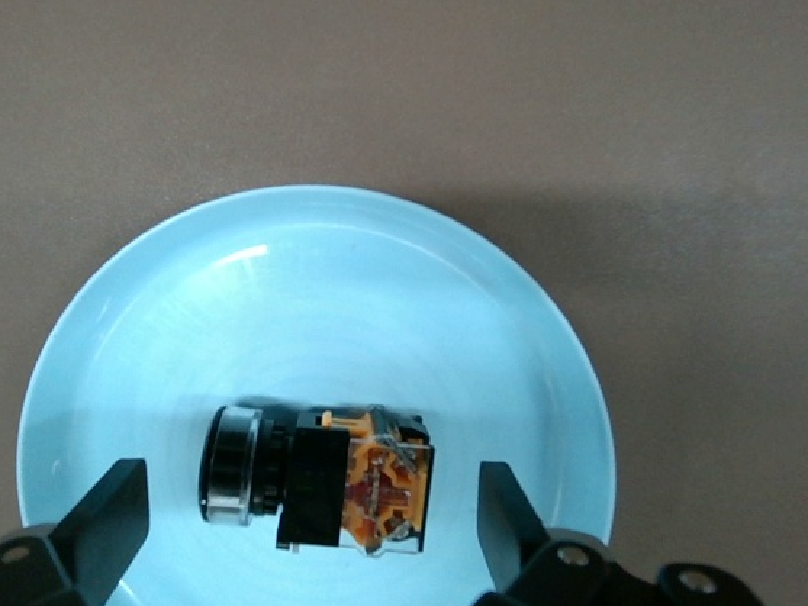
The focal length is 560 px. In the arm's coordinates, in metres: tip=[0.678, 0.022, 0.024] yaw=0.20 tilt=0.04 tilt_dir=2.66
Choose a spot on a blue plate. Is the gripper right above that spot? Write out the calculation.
Blue plate: pixel (296, 295)
Spot straight below the gripper: (313, 492)
Gap right in the picture ≈ -0.006 m
Gap up in the picture ≈ 0.056 m
Picture right, in the arm's axes = (cos(yaw), sin(yaw)) = (cos(0.20), sin(0.20)) = (0.980, 0.199)
Picture up, in the arm's axes = (-sin(yaw), cos(yaw)) = (-0.199, 0.980)
Move = gap right · picture right + gap up · picture up = -0.006 · (0.980, 0.199) + 0.056 · (-0.199, 0.980) = (-0.017, 0.054) m
Target = tip + move = (0.678, 0.022) + (-0.017, 0.054) = (0.661, 0.076) m
Length of the move = √((-0.017)² + 0.054²) = 0.057 m
Lined up (within 0.02 m)? 0.057 ≥ 0.02, so no
